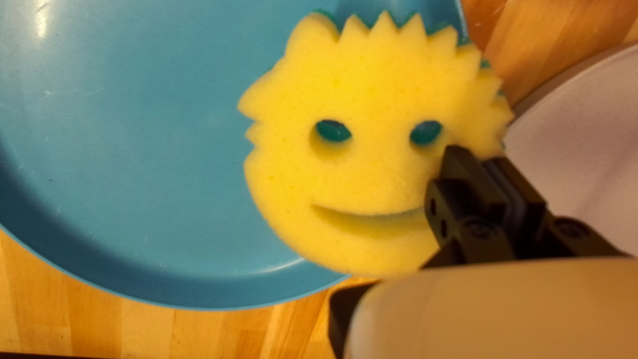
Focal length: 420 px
Work out how far the sponge at (x=368, y=76) is from the camera's viewpoint. Give it in inches. Reply in plain English.
Answer: Close to 5 inches.
What distance separates pixel (x=184, y=118) from the camera in inches? Reply in plain English.
Answer: 8 inches from the camera.
Kindly provide the distance between the sponge at (x=368, y=76) and pixel (x=105, y=84). Give it in inches. Reply in plain English.
Answer: Somewhere around 5 inches.
Along the viewing direction, how far away is pixel (x=496, y=44) in inches? Reply in plain English.
Answer: 9 inches, roughly.
Measure the straight-line distance from pixel (x=307, y=211) to pixel (x=273, y=243). Give it in inches. Reply in plain English.
Answer: It comes to 4 inches.
